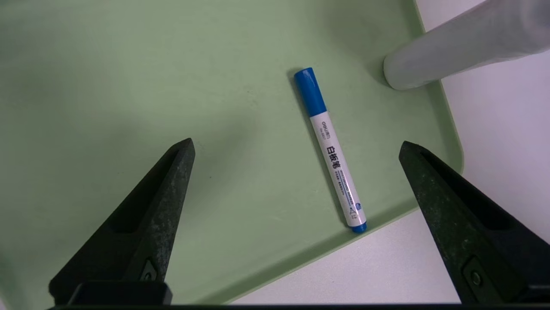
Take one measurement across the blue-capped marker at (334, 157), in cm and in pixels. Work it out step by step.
Actual size ≈ 14.5 cm
Endpoints: (302, 69), (361, 232)
Apparent size = √((361 - 302)² + (232 - 69)²) = 173 px
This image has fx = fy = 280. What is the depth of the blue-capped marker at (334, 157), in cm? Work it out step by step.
Depth = focal length · actual size / apparent size = 280 · 14.5 / 173 = 23.5 cm
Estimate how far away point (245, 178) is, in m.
0.229
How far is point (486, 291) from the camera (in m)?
0.073
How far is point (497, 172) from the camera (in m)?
0.280
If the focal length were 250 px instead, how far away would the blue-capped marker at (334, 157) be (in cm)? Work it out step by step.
Depth = focal length · actual size / apparent size = 250 · 14.5 / 173 = 21.0 cm
